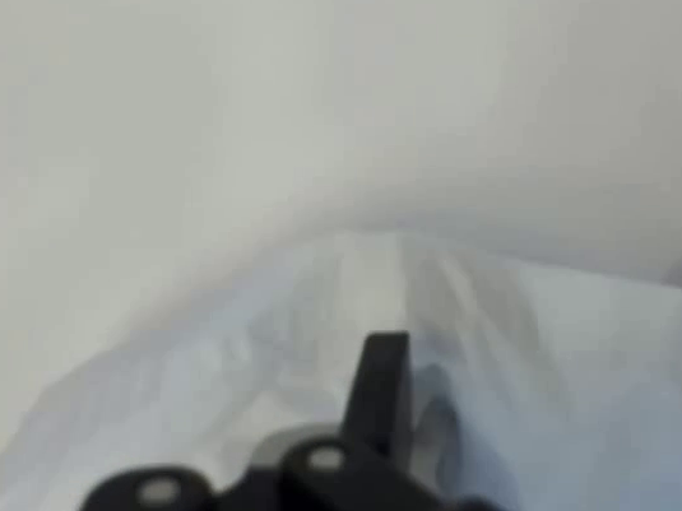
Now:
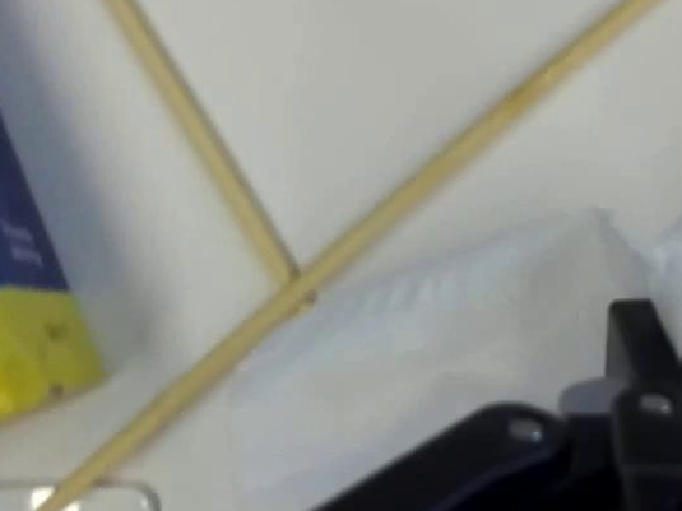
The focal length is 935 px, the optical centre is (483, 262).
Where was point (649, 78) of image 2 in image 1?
out of view
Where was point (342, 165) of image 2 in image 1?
out of view
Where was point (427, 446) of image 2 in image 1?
on the gripper
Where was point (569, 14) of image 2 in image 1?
out of view
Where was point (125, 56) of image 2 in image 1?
out of view
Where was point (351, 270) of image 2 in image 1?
out of view
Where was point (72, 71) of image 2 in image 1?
out of view
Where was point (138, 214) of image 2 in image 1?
out of view
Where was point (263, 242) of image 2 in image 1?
out of view
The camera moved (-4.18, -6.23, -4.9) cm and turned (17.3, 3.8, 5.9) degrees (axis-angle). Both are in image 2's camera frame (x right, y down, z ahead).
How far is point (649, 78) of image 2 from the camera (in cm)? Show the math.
Same point in image 1: out of view, so can't triangulate
Depth ≈ 23.8 cm
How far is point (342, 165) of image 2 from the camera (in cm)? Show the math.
Same point in image 1: out of view, so can't triangulate
Depth ≈ 23.4 cm
